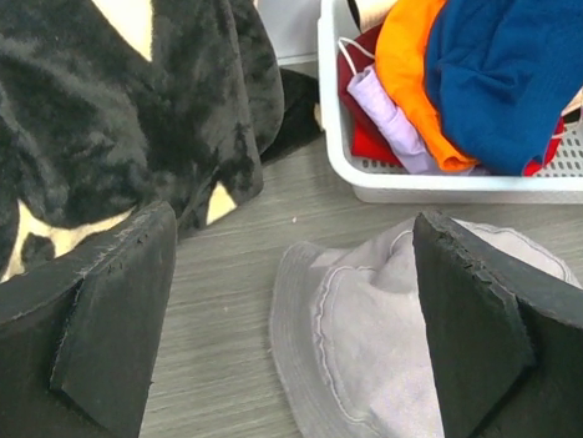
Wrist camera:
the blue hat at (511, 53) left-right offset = right by 21 centimetres
